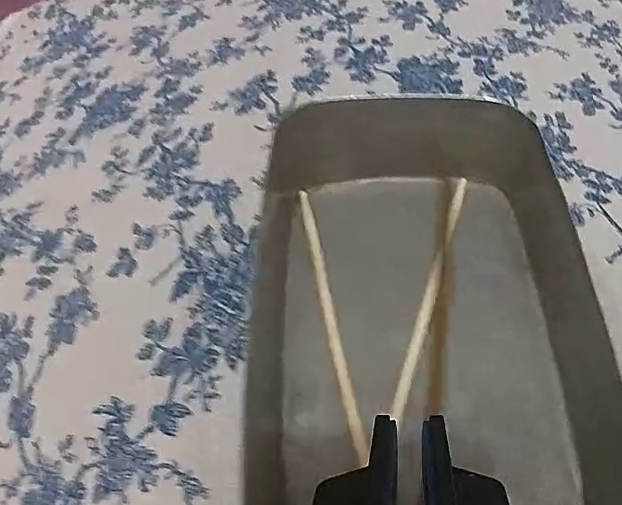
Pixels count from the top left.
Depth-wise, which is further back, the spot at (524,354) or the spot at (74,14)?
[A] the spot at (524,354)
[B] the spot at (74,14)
[B]
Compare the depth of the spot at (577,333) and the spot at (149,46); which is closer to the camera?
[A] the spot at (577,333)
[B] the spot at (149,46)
[A]
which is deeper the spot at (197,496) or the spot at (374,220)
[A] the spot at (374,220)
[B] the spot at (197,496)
[A]
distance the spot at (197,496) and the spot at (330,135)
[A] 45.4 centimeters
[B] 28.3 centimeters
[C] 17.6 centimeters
[C]
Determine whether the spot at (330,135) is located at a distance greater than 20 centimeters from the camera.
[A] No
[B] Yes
[B]
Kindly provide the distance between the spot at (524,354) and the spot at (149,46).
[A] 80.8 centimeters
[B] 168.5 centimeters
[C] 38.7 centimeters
[C]
